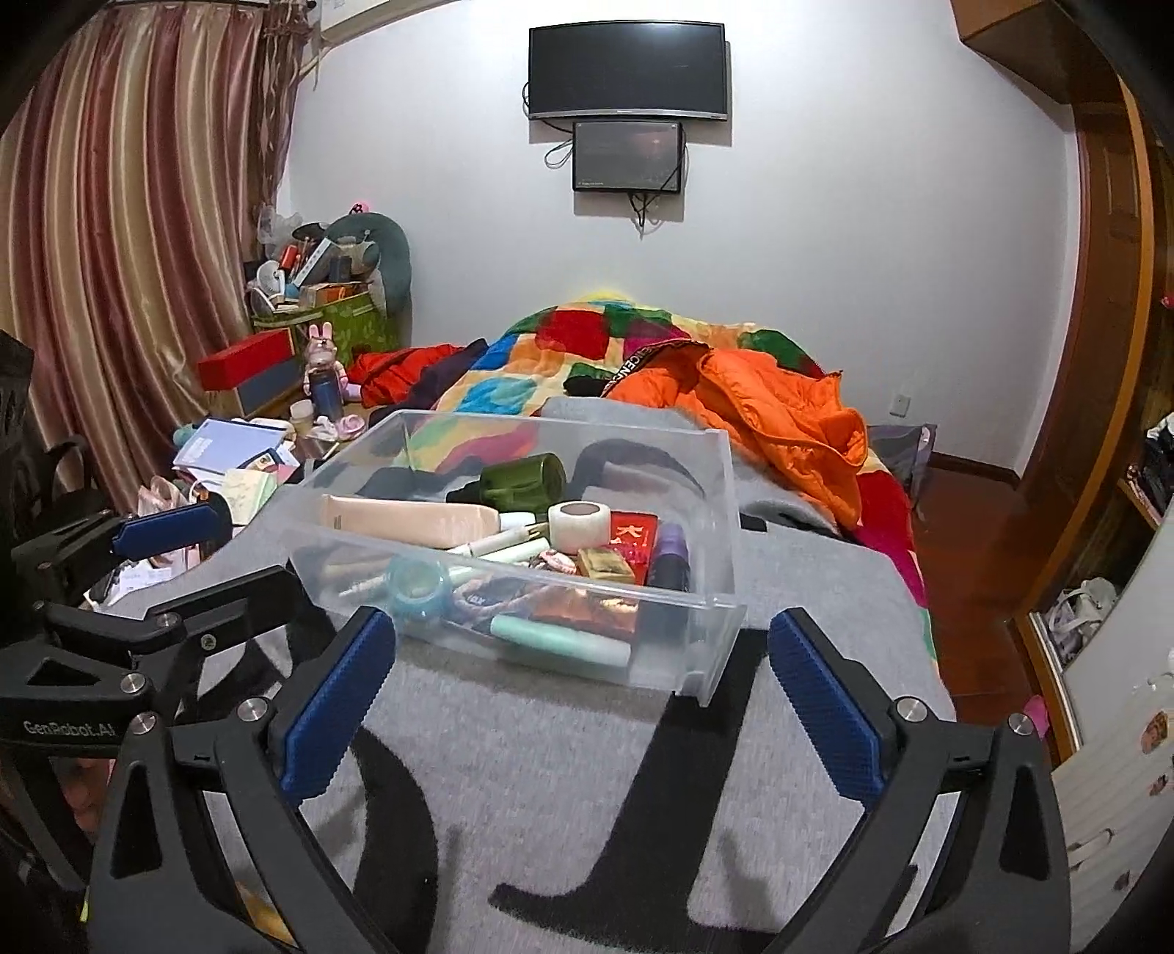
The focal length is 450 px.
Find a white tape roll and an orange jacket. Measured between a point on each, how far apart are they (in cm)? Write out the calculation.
White tape roll: at (580, 525), depth ≈ 27.0 cm
Orange jacket: at (789, 419), depth ≈ 51.9 cm
Difference across the image ≈ 28.4 cm
Depth difference = 51.9 − 27.0 = 24.9 cm
Total distance = √(difference across the image² + depth difference²) = √(28.4² + 24.9²) = 37.8 cm
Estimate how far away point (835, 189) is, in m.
1.215
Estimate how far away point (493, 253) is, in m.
1.684
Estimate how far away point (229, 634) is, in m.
0.095
